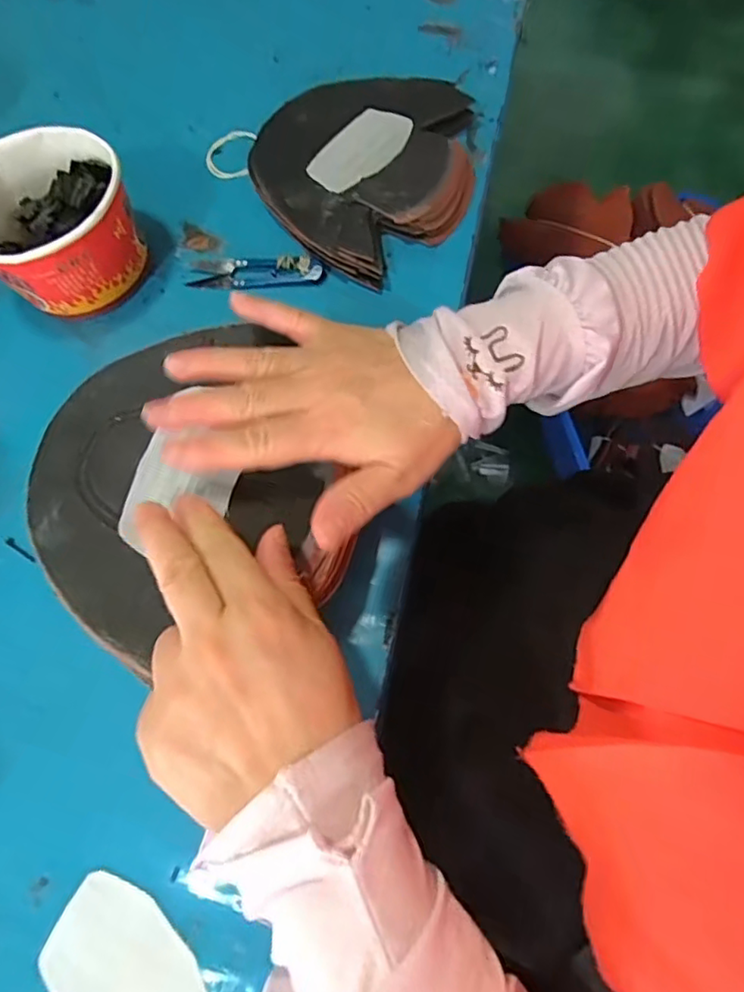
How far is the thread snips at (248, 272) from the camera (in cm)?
46.3
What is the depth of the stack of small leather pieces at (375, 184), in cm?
49.3
